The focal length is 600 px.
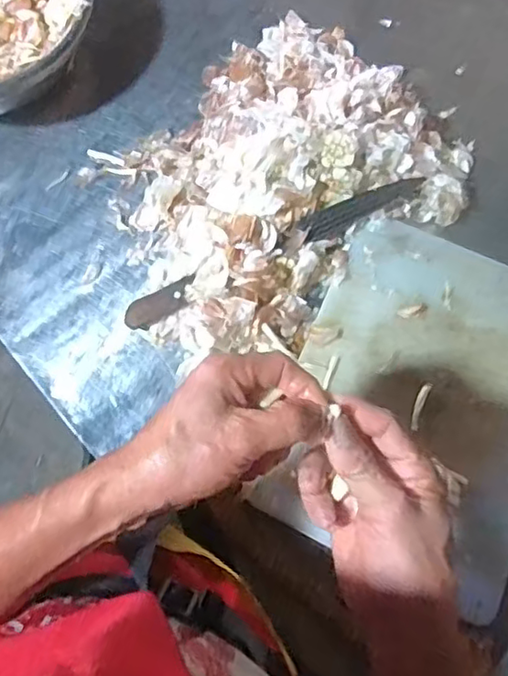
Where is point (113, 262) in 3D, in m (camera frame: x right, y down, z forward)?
(-0.156, -0.084, 0.652)

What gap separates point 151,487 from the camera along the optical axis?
36.4 centimetres

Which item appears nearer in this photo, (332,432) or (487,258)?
(332,432)

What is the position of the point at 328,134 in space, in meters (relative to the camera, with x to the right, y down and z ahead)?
(0.081, -0.220, 0.636)

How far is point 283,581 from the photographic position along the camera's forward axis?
0.584 meters

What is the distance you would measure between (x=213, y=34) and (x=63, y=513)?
0.635 meters

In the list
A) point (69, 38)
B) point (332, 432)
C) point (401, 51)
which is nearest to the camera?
point (332, 432)

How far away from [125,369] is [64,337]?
7.4 cm

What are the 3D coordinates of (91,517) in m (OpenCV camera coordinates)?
(-0.096, 0.103, 0.364)

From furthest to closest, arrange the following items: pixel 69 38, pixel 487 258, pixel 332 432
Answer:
pixel 487 258 → pixel 69 38 → pixel 332 432

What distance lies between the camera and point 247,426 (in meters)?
0.367

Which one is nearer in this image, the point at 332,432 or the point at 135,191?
the point at 332,432

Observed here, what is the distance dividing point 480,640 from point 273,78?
1.964ft

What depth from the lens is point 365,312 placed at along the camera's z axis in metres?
0.649

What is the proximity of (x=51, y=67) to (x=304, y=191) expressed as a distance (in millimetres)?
313

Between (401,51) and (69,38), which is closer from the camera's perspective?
(69,38)

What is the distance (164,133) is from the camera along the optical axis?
0.706 m

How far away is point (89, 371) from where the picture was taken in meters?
0.623

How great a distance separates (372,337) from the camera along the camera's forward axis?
25.21 inches

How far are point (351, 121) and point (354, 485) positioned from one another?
42.6 cm

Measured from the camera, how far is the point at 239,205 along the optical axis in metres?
0.633

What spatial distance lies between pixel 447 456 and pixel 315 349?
0.155m

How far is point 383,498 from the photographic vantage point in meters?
0.389
